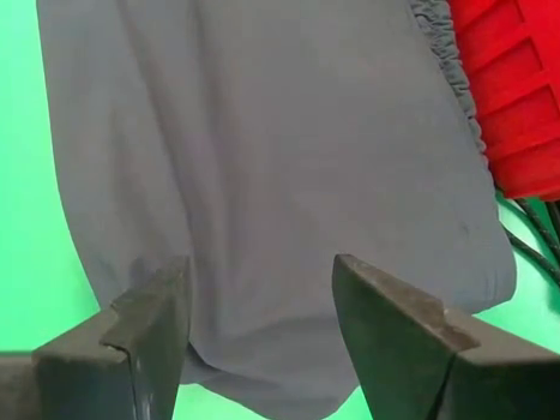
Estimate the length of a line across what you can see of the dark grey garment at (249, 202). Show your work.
Actual size ≈ 23.1 cm
Edges: (68, 223), (490, 176)
Size in the image = √((490 − 68)² + (223 − 176)²) = 425 px
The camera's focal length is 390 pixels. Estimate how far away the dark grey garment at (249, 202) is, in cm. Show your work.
Distance from the camera = focal length × actual size ÷ size in the image = 390 × 23.1 ÷ 425 = 21.2 cm
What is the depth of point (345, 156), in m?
0.22
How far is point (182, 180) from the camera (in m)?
0.20
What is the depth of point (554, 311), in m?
0.30
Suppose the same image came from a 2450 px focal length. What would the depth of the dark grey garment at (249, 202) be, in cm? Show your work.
Distance from the camera = focal length × actual size ÷ size in the image = 2450 × 23.1 ÷ 425 = 133.2 cm
